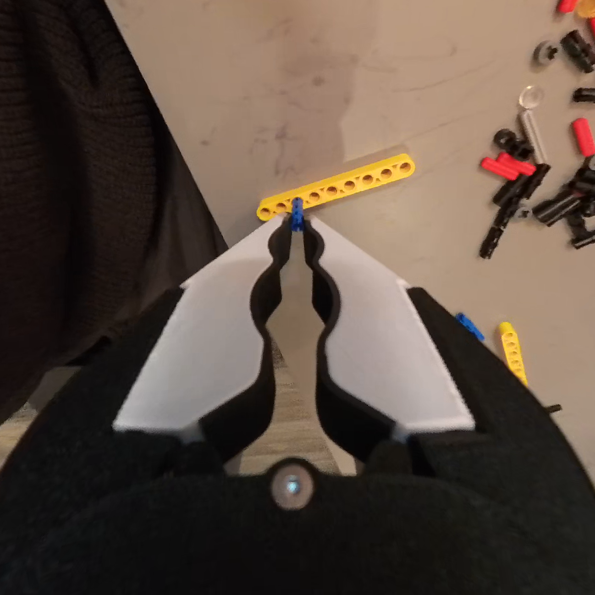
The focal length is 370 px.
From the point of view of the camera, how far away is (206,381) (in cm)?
7.5

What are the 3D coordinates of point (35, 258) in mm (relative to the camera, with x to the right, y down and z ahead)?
(-144, -23, 204)

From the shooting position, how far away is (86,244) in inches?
9.08

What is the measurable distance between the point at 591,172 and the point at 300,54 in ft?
0.42

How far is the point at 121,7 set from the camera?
122mm

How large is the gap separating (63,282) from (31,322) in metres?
0.03

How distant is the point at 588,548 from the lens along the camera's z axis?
5.4 centimetres

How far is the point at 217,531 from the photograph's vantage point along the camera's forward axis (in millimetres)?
52

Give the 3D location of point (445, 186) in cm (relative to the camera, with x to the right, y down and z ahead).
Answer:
(6.6, -5.1, 15.9)

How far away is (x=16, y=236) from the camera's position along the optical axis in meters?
0.19

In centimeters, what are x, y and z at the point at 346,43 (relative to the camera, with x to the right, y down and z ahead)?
(1.8, -9.4, 12.5)

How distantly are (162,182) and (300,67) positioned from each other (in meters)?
0.15

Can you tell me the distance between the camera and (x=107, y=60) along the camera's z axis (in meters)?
0.19

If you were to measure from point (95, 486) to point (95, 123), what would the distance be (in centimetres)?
20.2

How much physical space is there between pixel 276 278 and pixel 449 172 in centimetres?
10.1

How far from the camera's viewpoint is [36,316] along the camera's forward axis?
223 mm

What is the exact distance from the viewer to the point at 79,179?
20.6 cm
